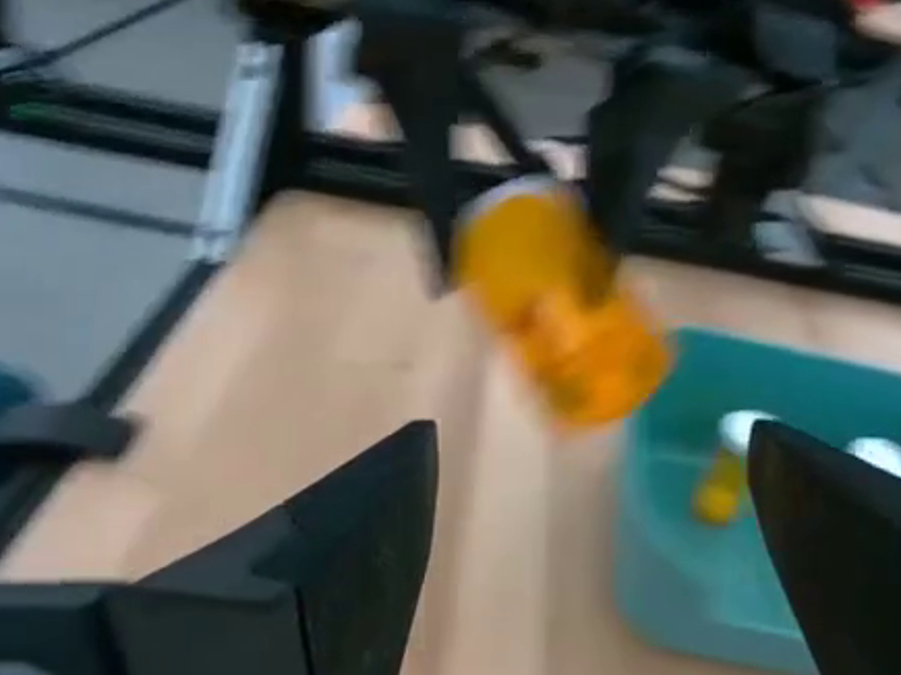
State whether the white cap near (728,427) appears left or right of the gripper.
From what I can see, right.
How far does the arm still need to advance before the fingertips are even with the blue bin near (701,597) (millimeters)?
The blue bin near (701,597) is 97 mm ahead.
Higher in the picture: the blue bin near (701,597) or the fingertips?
In the picture, the fingertips appear higher than the blue bin near (701,597).
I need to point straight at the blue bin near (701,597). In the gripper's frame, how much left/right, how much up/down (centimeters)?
In the gripper's own frame, pointing the fingers straight at the blue bin near (701,597) calls for a shift of 5.2 cm to the right and 12.0 cm down.
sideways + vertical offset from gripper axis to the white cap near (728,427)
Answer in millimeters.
It's 84 mm to the right and 98 mm down.
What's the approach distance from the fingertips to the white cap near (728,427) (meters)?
Still 0.184 m.
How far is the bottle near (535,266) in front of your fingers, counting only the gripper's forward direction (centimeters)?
About 8.3 cm.
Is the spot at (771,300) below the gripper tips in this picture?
No.
